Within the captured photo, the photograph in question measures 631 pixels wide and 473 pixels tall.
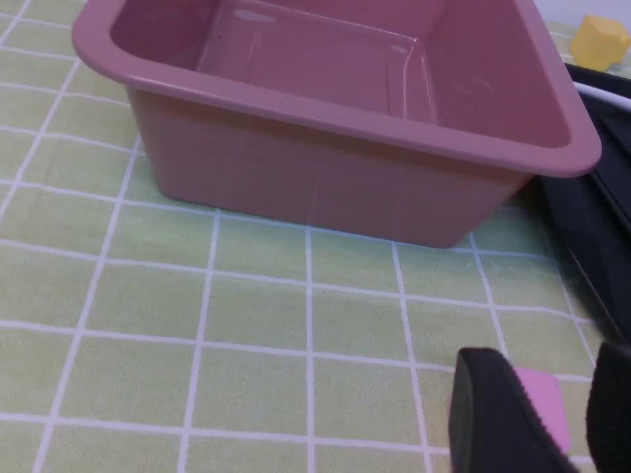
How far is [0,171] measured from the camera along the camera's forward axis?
289mm

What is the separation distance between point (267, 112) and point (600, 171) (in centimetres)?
27.9

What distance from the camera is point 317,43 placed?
45.3cm

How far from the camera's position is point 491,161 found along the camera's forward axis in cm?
24.2

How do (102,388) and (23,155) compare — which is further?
(23,155)

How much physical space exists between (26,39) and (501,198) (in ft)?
0.985

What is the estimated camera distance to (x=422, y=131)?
0.789 ft

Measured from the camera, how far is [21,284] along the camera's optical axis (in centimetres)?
24.8

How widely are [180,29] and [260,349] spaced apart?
20.8cm

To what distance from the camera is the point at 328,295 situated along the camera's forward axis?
0.929 ft

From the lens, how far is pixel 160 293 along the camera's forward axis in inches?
10.27

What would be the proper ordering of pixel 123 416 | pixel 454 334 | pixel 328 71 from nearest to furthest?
1. pixel 123 416
2. pixel 454 334
3. pixel 328 71

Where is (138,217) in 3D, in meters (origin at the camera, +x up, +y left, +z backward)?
(0.009, 0.086, -0.289)

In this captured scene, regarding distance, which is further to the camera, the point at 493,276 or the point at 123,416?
the point at 493,276

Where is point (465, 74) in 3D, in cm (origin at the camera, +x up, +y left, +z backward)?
(10.7, -10.0, -39.5)

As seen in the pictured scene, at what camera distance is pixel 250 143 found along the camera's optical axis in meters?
0.255

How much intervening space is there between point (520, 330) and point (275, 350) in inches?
4.98

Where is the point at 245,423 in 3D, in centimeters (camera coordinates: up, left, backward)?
(-7.2, 2.7, -22.8)

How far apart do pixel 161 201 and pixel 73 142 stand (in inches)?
2.42

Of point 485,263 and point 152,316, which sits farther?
point 485,263

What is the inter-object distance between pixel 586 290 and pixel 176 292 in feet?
0.722

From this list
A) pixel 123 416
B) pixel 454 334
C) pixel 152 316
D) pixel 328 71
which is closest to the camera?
pixel 123 416

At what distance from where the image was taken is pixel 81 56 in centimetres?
22.2
